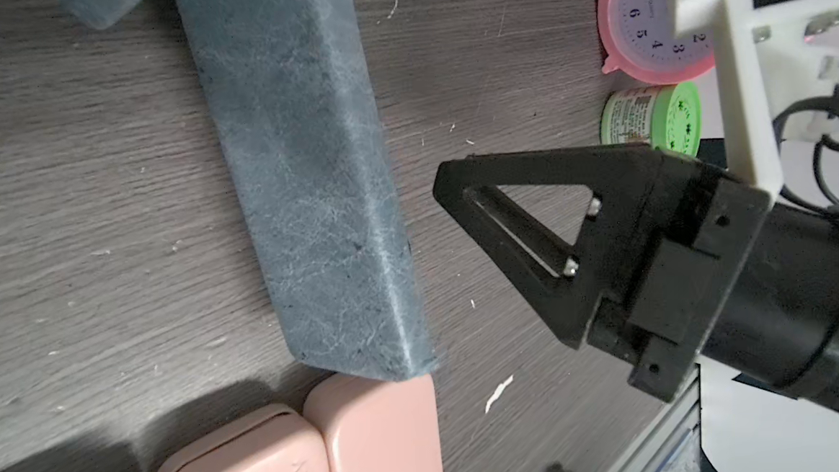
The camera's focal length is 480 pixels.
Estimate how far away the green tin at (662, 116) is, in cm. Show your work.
Physical span ≈ 7.9 cm
Edges: (602, 108), (701, 122)
Span in pixels = sqrt((701 - 602)^2 + (122 - 108)^2) = 100 px
Distance from the camera = focal length * physical span / span in pixels = 480 * 7.9 / 100 = 37.9 cm
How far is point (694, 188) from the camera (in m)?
0.147
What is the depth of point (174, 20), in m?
0.192
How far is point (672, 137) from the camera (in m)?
0.373
